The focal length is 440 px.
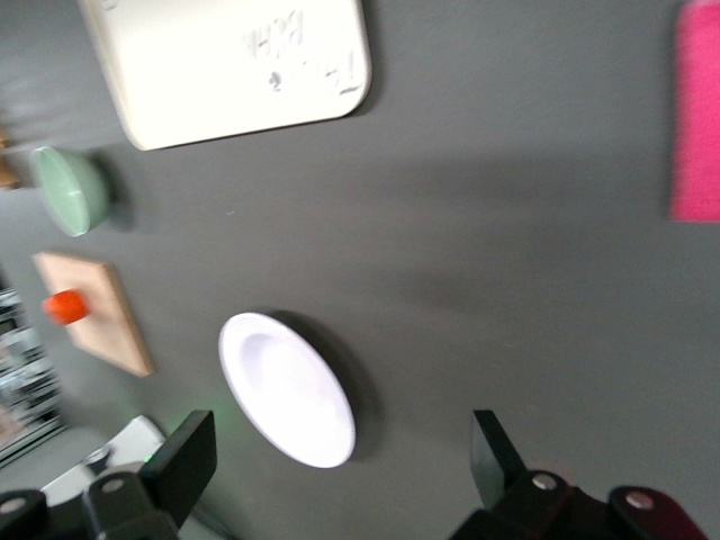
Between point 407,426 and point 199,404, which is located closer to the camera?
point 407,426

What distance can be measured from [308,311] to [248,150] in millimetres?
185

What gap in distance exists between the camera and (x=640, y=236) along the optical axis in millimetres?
269

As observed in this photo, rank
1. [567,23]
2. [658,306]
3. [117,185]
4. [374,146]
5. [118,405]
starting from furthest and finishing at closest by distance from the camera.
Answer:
[118,405] > [117,185] > [374,146] > [658,306] > [567,23]

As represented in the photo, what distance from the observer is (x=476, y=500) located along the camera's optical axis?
0.450 m

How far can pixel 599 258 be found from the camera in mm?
288

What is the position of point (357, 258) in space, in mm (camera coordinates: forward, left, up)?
(416, 6, 13)

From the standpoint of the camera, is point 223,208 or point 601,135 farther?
point 223,208

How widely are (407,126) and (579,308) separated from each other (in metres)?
0.184

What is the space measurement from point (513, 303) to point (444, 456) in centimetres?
20.8

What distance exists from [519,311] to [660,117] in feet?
0.521

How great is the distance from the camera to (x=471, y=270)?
1.145 feet

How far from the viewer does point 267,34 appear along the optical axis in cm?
37.2

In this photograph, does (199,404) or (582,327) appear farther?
(199,404)

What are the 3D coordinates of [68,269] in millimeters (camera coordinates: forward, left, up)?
(895, 613, 5)

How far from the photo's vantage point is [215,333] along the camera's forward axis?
2.126 feet

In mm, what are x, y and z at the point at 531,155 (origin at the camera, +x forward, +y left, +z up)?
(287, -111, 77)

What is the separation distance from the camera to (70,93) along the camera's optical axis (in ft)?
2.054

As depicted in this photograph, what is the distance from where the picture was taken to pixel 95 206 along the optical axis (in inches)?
24.75

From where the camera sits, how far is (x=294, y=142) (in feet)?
1.330

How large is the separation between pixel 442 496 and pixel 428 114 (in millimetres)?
406

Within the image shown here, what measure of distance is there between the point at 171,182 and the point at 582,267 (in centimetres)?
48.9

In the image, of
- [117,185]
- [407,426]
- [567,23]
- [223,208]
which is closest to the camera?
[567,23]
